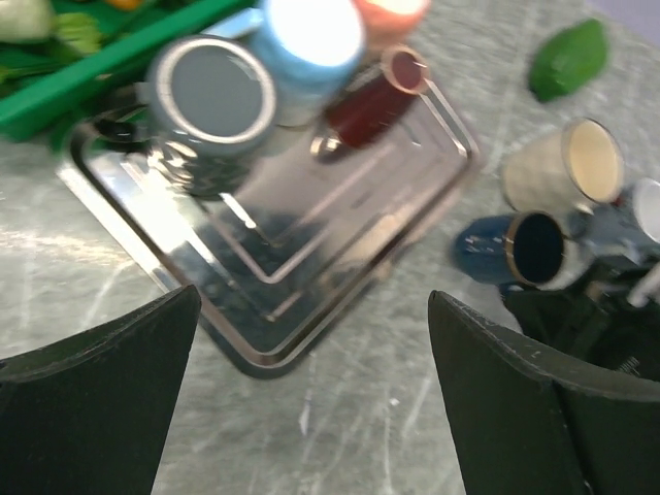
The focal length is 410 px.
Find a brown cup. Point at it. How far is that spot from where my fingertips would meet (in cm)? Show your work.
Where the fingertips would meet: pixel (312, 298), depth: about 14.9 cm
Brown cup: pixel (367, 112), depth: about 34.7 cm
Ahead = object depth - fingertip depth = 34.7 - 14.9 = 19.8 cm
Right of the fingertips: about 3.9 cm
Down from the fingertips: about -13.6 cm
Total distance = sqrt(ahead^2 + right^2 + down^2) = sqrt(19.8^2 + 3.9^2 + (-13.6)^2) = 24.3 cm
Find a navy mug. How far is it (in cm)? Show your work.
Pixel: (493, 252)
Edges: (454, 248), (564, 248)
Apparent span = 564 - 454 = 110 px
Physical span: about 9.4 cm
Distance from the camera = focal length * physical span / apparent span = 410 * 9.4 / 110 = 35.0 cm
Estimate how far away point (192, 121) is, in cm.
24.6
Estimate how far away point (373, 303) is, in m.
0.378
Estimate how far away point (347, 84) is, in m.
0.345
